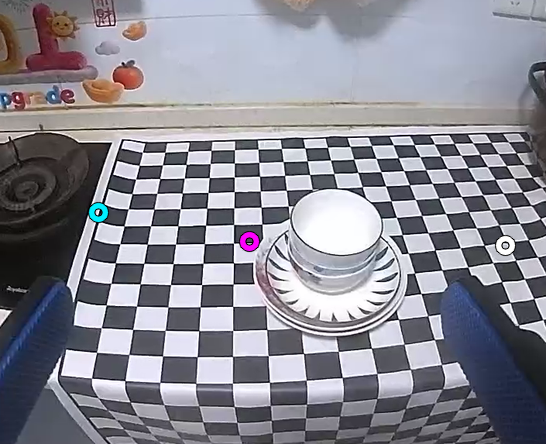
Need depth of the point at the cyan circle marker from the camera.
About 0.736 m.
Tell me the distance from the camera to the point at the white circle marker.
About 0.697 m.
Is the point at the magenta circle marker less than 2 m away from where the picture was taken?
Yes.
